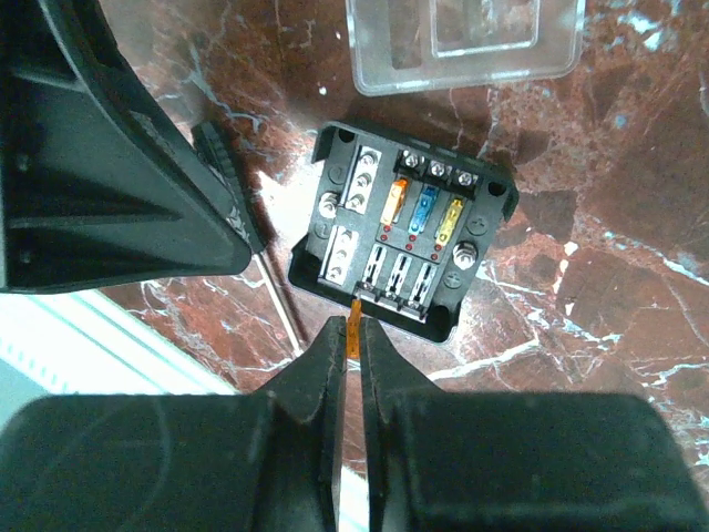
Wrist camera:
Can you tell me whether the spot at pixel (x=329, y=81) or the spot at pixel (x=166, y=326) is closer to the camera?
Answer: the spot at pixel (x=329, y=81)
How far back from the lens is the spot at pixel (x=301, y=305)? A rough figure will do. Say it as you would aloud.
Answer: twenty-six centimetres
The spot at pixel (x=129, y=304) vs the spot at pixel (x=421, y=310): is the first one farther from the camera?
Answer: yes
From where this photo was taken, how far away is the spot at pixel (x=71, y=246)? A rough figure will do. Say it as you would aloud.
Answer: fourteen centimetres
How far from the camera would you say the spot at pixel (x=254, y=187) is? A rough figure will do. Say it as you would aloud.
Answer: twenty-four centimetres
